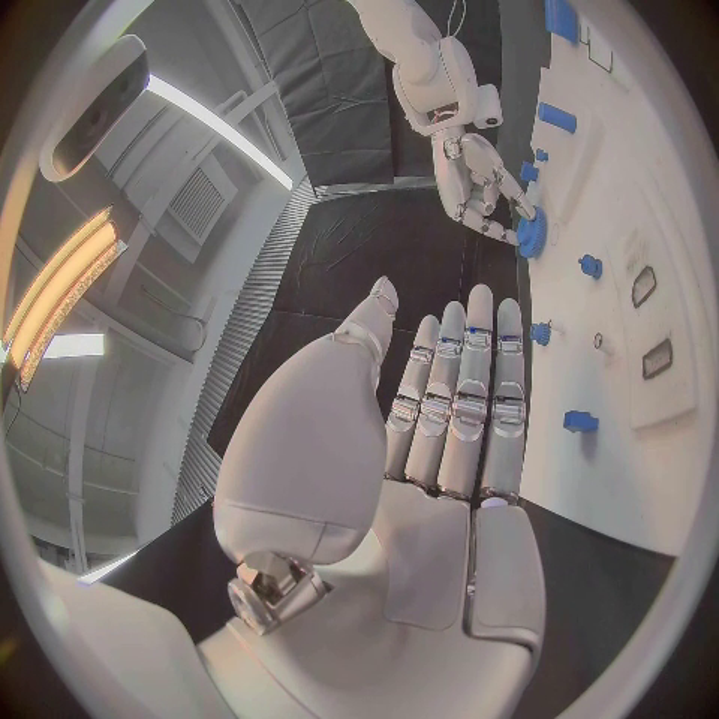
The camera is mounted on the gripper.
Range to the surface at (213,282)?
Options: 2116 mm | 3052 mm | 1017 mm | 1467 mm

1467 mm

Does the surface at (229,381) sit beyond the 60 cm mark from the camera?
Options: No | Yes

Yes

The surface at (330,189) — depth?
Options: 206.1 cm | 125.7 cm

125.7 cm

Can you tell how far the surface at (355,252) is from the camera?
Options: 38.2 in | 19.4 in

38.2 in

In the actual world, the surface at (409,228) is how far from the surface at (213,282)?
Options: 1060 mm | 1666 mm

1666 mm

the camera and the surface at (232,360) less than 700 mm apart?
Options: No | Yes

No

